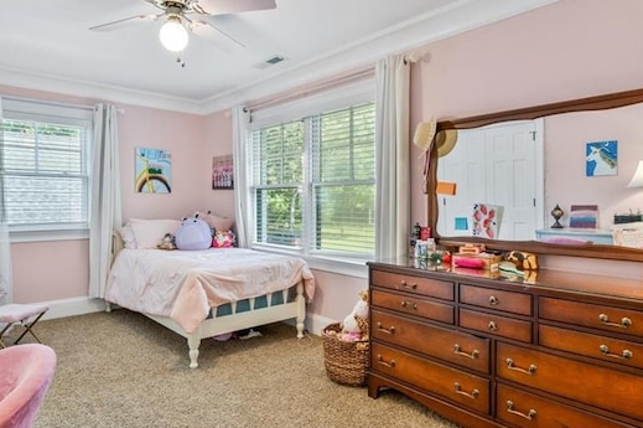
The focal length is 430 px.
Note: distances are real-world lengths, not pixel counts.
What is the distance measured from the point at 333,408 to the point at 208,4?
7.94ft

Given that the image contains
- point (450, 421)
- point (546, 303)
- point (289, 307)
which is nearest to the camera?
point (546, 303)

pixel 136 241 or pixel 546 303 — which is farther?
pixel 136 241

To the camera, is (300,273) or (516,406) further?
(300,273)

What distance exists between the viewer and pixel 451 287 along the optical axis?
2.28 meters

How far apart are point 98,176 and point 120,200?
351 millimetres

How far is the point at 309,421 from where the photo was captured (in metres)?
2.39

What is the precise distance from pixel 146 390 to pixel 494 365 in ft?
6.98

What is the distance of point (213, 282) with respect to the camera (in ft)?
10.5

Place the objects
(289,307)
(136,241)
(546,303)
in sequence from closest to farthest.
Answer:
(546,303), (289,307), (136,241)

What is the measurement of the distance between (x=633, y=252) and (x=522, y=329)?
0.70 metres

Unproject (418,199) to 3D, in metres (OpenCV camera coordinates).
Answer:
(0.70, -0.11, 3.12)

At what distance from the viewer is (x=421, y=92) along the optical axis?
3.10m

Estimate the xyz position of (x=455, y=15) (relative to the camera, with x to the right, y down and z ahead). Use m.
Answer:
(0.88, -1.31, 2.80)

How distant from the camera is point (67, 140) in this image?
14.8ft

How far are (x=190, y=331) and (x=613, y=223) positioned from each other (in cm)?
269

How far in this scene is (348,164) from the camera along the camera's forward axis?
3.71 meters

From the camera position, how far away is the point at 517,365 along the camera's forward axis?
2039 mm

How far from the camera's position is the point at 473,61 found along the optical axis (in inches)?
110

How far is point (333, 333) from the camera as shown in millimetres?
3009

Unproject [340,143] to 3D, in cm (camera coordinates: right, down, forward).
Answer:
(16, -63, 377)

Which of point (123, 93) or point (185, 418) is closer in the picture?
point (185, 418)

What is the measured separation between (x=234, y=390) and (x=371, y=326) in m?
0.97
